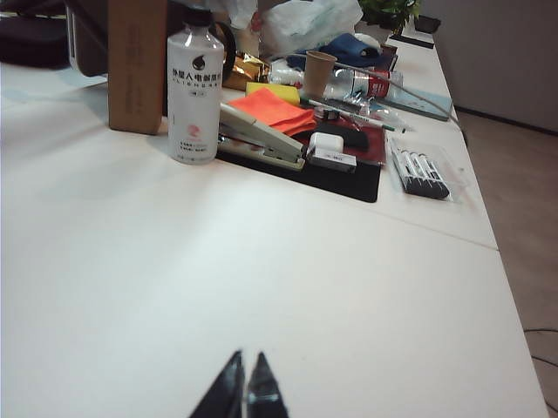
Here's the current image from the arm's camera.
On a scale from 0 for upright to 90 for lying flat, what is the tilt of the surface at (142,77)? 2°
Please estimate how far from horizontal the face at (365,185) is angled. 0°
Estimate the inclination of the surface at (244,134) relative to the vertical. 15°
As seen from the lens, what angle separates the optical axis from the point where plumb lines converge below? 59°
